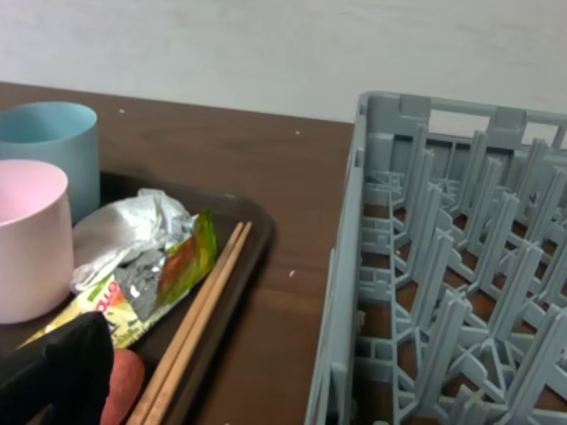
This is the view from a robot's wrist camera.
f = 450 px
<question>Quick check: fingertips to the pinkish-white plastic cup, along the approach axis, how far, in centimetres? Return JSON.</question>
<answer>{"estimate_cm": 14.1}</answer>
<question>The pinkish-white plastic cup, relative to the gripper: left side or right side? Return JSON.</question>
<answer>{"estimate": "left"}</answer>
